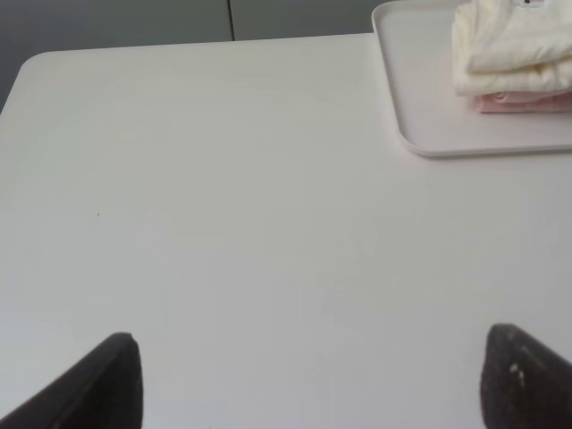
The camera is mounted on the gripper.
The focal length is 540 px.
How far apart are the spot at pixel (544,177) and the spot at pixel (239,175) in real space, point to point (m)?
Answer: The distance is about 0.28 m.
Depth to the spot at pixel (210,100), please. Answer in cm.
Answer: Depth: 59 cm.
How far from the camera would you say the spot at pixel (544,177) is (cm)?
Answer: Its depth is about 51 cm.
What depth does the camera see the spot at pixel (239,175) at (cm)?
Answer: Approximately 52 cm.
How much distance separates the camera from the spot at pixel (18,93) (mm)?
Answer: Around 604 mm.
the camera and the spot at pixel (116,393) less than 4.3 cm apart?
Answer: no
